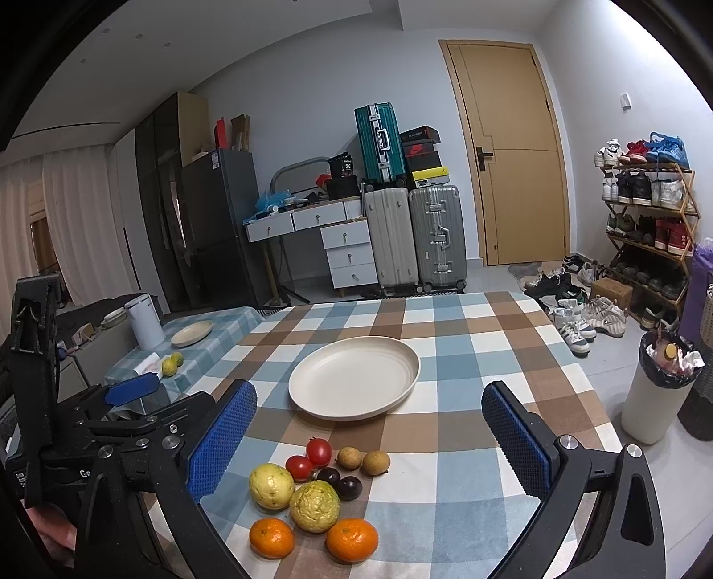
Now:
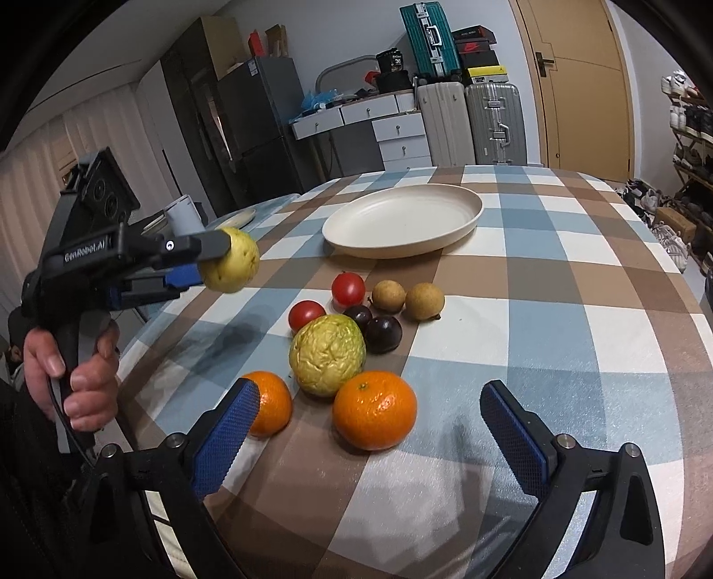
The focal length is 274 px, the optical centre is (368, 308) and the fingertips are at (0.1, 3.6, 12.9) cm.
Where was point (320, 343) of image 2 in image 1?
[313, 505]
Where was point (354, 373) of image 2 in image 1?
[336, 519]
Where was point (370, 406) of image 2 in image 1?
[351, 541]
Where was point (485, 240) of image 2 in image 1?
[421, 397]
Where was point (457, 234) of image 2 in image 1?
[398, 400]
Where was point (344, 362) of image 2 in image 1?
[329, 514]
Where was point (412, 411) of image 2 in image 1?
[376, 539]
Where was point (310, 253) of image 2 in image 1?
[279, 404]
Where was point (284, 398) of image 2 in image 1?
[290, 535]
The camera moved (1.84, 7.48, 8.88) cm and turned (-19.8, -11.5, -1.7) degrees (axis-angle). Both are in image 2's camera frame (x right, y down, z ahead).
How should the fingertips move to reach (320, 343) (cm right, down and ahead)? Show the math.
Same point in image 1: (313, 505)
Lens distortion: too large to triangulate
Estimated depth: about 14.9 cm
Right of the camera = (x - centre x) * depth / focal length = (320 - 368) * 14.9 / 274 = -2.6 cm
Down from the camera = (y - centre y) * depth / focal length = (343 - 308) * 14.9 / 274 = 1.9 cm
Offset = (right, down, depth) - fingertips = (-2.6, 1.9, 14.9) - (0.1, 3.6, 12.9) = (-2.7, -1.7, 2.0) cm
Between the fingers? no
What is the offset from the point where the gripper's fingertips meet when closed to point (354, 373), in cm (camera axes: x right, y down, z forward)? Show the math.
Same point in image 1: (336, 519)
Lens distortion: too large to triangulate
Estimated depth: about 15.6 cm
Right of the camera = (x - centre x) * depth / focal length = (354 - 368) * 15.6 / 274 = -0.8 cm
Down from the camera = (y - centre y) * depth / focal length = (373 - 308) * 15.6 / 274 = 3.7 cm
Offset = (right, down, depth) - fingertips = (-0.8, 3.7, 15.6) - (0.1, 3.6, 12.9) = (-0.9, 0.1, 2.7) cm
Between the fingers? no
